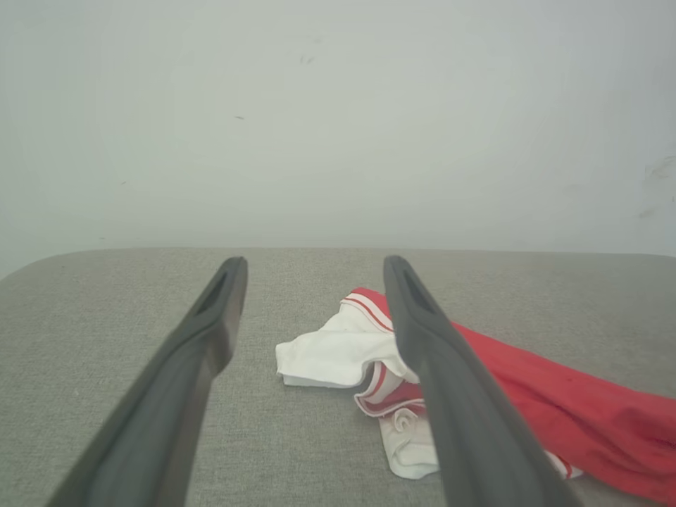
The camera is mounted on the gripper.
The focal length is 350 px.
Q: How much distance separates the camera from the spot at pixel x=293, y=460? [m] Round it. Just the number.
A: 0.23
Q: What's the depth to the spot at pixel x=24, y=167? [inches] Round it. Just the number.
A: 22
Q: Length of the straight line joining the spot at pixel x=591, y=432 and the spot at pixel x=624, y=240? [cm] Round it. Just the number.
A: 73
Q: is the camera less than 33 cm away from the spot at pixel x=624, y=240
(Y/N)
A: N
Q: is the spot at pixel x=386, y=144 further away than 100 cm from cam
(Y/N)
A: N
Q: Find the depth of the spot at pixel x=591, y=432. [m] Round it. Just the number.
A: 0.22
